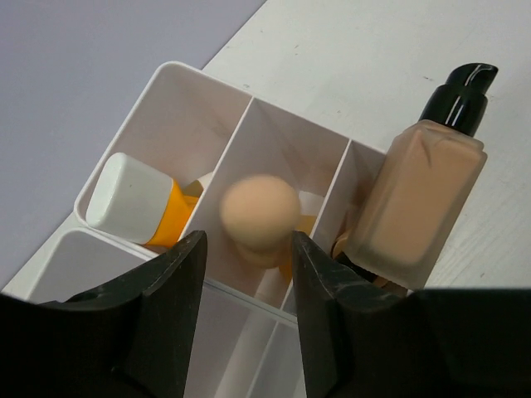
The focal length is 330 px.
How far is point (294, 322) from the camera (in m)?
0.144
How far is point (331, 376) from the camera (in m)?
0.070
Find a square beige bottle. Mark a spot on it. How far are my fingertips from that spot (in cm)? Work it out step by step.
Where the fingertips would meet: at (247, 239), depth ≈ 14.9 cm
Square beige bottle: at (434, 162), depth ≈ 13.4 cm
Forward = object depth - fingertip depth = 13.4 - 14.9 = -1.5 cm
Right of the fingertips ≈ 7.8 cm
Down from the fingertips ≈ -3.3 cm
Straight-line distance = √(forward² + right² + down²) = √((-1.5)² + 7.8² + (-3.3)²) = 8.6 cm
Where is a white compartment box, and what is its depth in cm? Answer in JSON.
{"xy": [192, 126], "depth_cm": 20.0}
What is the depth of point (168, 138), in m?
0.186
